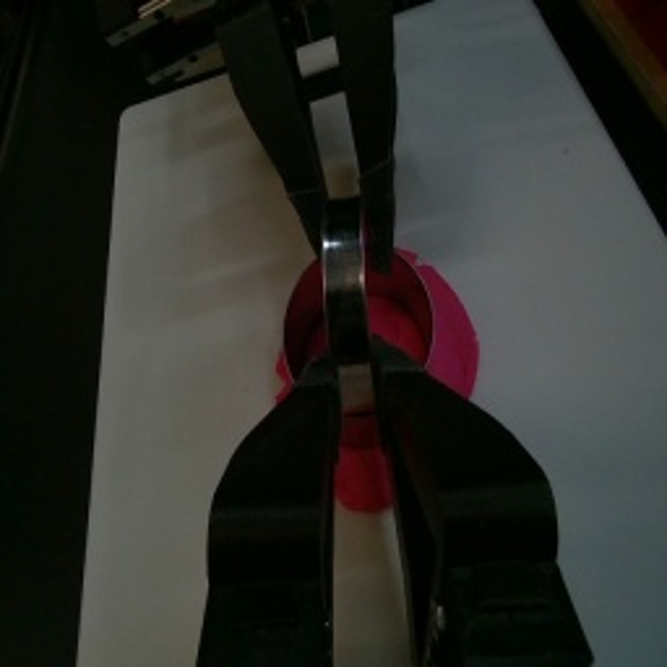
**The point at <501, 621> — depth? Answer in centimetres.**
6.5 centimetres

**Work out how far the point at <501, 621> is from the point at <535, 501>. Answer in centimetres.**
1.6 centimetres

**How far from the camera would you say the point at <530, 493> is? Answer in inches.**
2.8 inches

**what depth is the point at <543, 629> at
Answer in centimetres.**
6.4 centimetres

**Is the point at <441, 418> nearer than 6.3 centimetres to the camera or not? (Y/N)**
N

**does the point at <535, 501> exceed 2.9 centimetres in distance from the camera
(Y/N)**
Y

